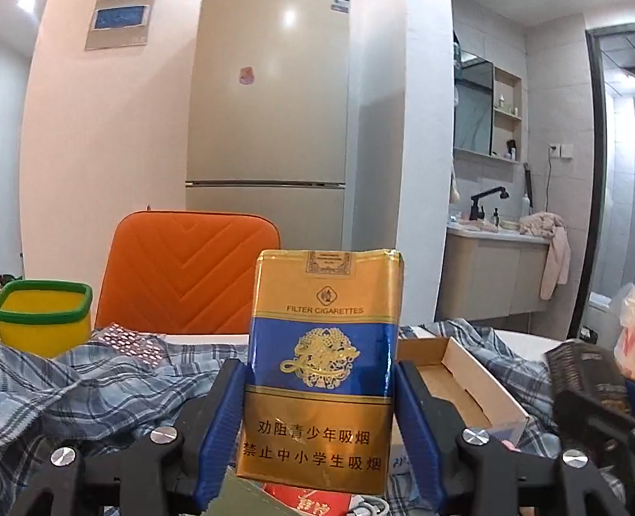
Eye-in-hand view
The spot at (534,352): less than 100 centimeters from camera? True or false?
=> True.
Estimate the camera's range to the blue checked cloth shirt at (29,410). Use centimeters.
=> 15.3 centimeters.
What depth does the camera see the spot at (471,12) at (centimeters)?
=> 169.2 centimeters.
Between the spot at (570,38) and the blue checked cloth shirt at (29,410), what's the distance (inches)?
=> 104.8 inches.
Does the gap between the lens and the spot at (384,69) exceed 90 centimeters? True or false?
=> True.
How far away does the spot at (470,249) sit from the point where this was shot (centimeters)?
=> 144.4 centimeters.
